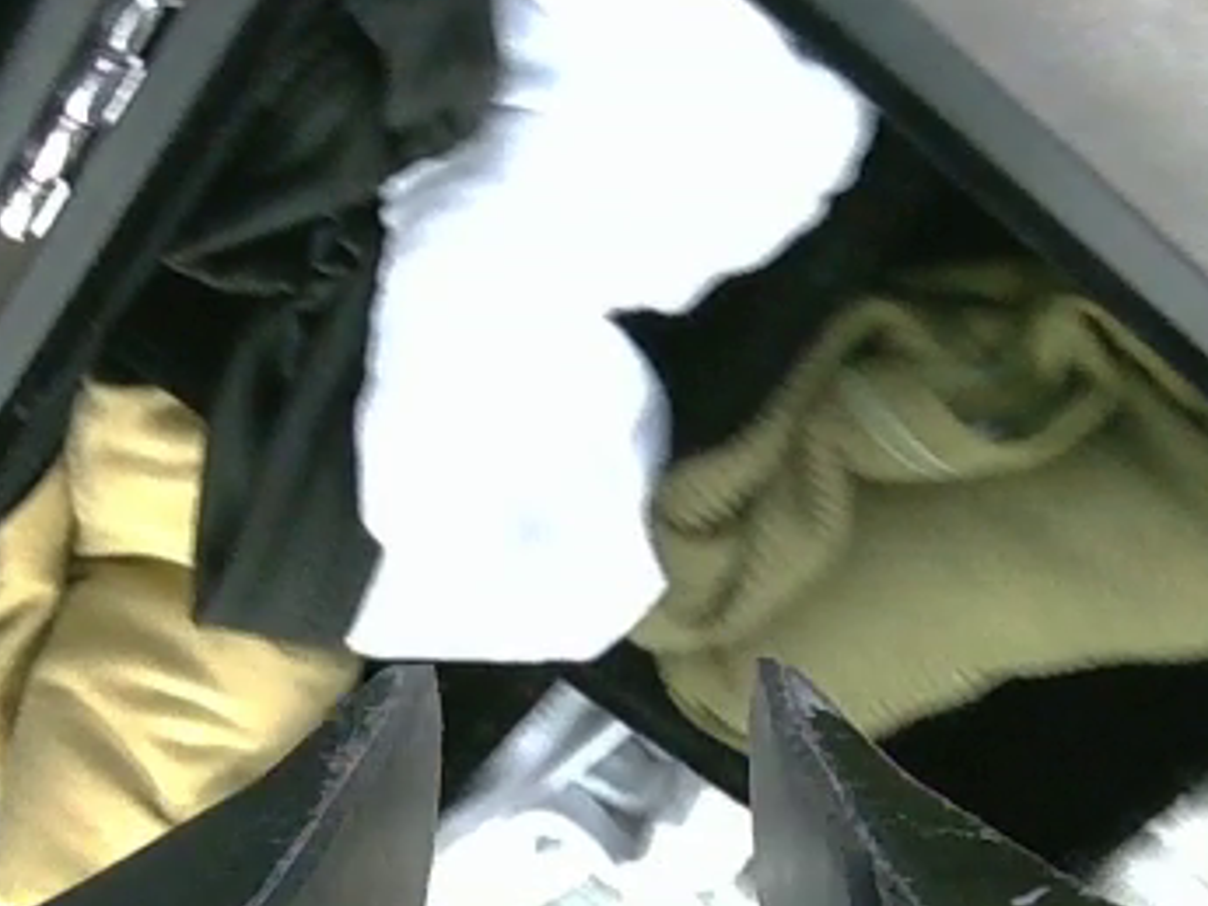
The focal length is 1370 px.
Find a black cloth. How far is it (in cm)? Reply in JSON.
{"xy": [376, 85], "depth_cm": 14.4}
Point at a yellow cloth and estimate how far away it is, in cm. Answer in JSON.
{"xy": [985, 491], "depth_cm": 16.6}
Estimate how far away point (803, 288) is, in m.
0.160
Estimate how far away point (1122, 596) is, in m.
0.166
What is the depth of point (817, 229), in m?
0.159
